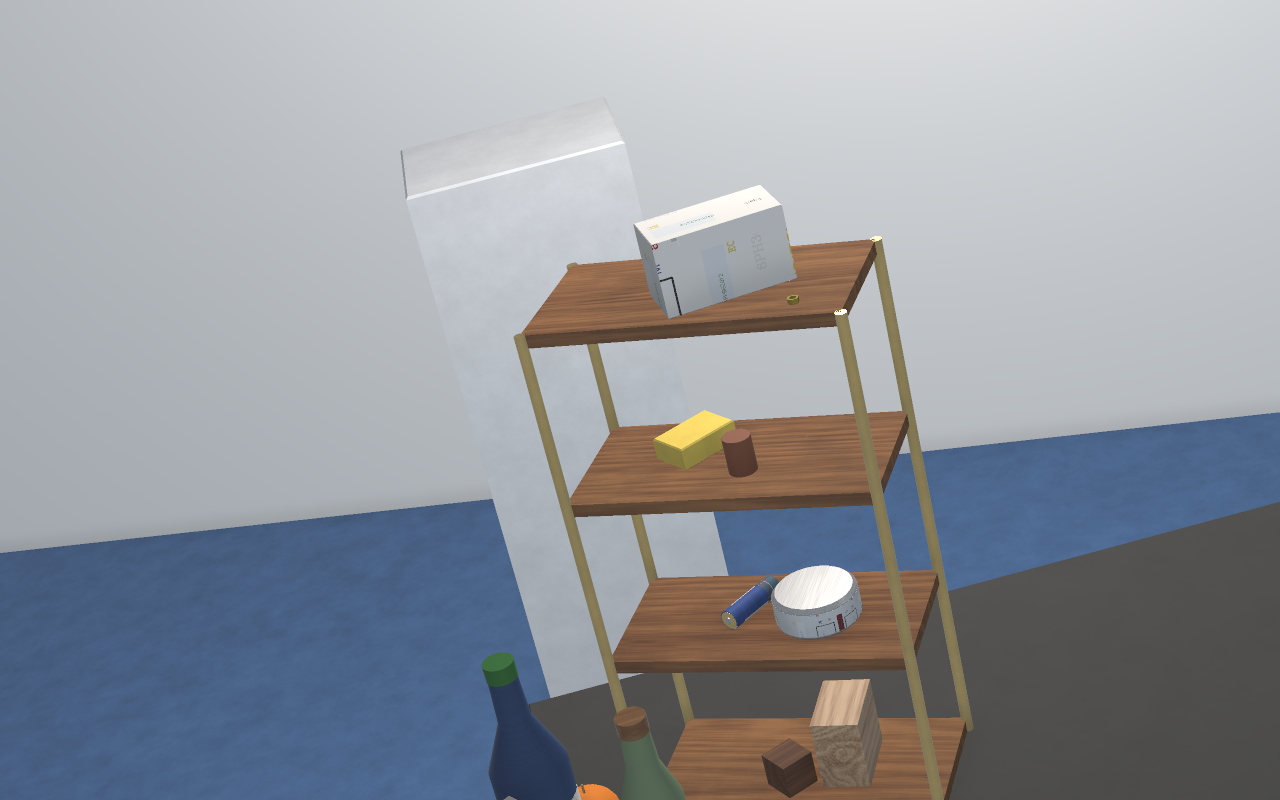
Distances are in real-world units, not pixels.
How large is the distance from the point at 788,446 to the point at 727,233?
0.246 metres

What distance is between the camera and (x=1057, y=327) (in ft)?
13.974

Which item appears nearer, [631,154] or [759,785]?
[759,785]

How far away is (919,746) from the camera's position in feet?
7.090

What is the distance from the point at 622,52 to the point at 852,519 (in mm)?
1030

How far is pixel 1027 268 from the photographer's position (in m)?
4.211

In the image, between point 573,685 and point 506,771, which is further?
point 573,685

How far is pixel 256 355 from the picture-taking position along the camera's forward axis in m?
4.618

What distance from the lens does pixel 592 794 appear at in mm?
2132

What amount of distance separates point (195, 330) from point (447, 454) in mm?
607

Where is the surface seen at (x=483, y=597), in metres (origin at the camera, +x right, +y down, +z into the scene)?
(-0.316, 0.399, 4.311)

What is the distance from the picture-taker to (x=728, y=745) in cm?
223.6

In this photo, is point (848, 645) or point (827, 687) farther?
point (827, 687)

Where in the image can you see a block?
[789,768]

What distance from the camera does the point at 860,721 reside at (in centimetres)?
210.1

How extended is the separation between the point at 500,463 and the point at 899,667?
1671mm

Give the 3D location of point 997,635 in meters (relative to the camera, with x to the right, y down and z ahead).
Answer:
(0.391, 0.257, 2.329)

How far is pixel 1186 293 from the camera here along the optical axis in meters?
4.178
